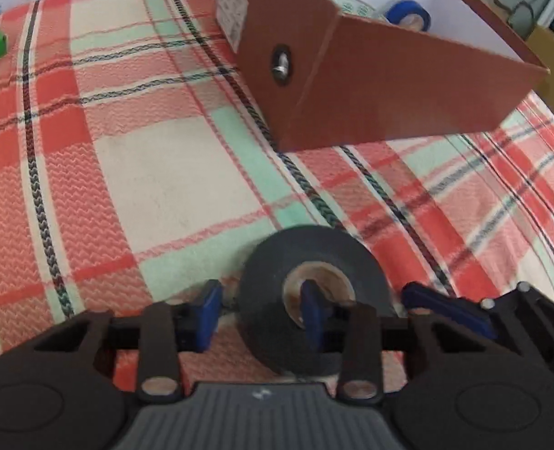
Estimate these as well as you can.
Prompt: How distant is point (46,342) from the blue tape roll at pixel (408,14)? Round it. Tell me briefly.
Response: Just about 17 inches.

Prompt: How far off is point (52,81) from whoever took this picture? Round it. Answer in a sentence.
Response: I'd estimate 8 inches.

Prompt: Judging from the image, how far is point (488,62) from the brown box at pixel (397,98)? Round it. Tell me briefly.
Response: Just about 3 inches.

